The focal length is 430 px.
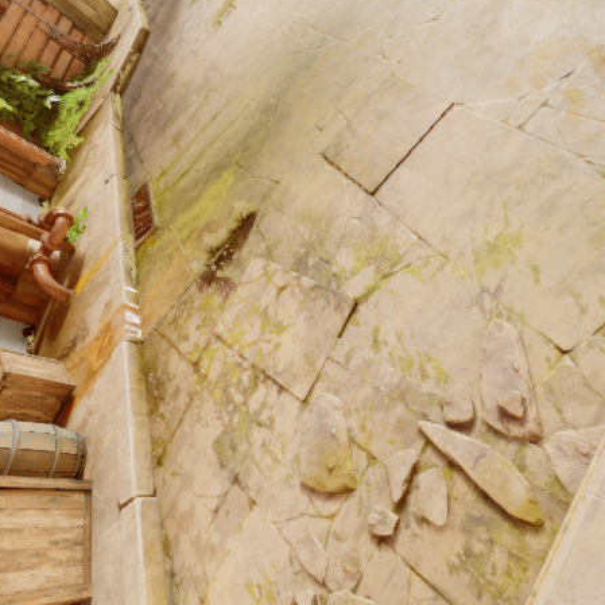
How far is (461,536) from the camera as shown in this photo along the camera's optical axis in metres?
2.01

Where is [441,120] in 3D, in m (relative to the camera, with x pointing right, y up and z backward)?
(0.97, 1.27, -2.92)

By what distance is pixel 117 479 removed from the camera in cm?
349

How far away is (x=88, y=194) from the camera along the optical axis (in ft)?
21.3

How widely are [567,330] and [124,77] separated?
8.53 metres

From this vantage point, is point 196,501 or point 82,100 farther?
point 82,100

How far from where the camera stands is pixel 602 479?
2.70 feet

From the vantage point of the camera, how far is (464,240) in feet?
8.23

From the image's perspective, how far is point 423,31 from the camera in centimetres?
334

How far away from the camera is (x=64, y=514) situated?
3454mm

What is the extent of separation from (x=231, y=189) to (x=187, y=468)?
2.60 meters

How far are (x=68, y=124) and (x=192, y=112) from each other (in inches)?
170

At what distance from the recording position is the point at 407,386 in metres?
2.42

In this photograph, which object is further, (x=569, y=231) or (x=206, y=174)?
(x=206, y=174)

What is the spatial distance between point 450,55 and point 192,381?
3.24 m

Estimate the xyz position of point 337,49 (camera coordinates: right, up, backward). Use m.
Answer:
(0.34, 2.44, -4.02)

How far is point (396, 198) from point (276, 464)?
193cm

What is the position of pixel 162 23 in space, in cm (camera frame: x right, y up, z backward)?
(-263, 525, -791)

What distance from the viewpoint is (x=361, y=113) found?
3.45 meters

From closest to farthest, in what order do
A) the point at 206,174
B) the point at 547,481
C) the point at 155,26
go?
the point at 547,481 < the point at 206,174 < the point at 155,26

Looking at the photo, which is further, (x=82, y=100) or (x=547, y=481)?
(x=82, y=100)

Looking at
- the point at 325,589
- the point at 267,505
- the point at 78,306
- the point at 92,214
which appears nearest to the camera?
the point at 325,589

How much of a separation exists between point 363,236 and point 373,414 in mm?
1222
